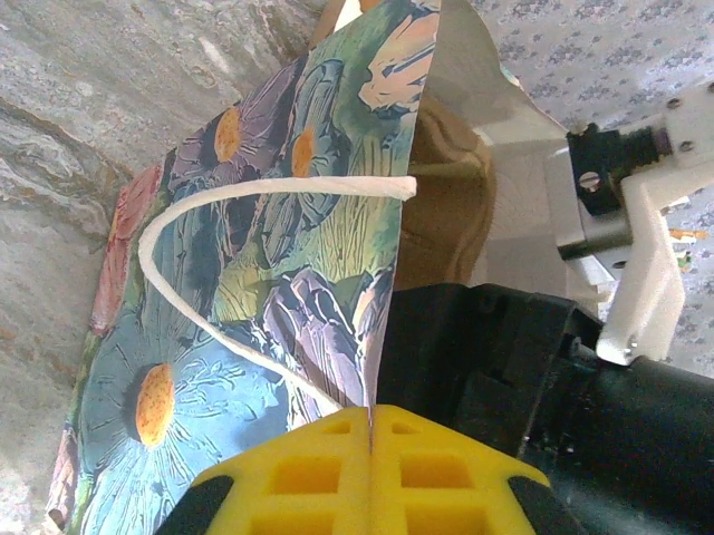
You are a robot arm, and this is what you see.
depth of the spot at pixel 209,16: 0.377 m
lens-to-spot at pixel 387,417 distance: 0.083 m
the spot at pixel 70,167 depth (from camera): 0.292 m
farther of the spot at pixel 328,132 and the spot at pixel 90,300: the spot at pixel 90,300
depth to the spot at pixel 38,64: 0.287 m
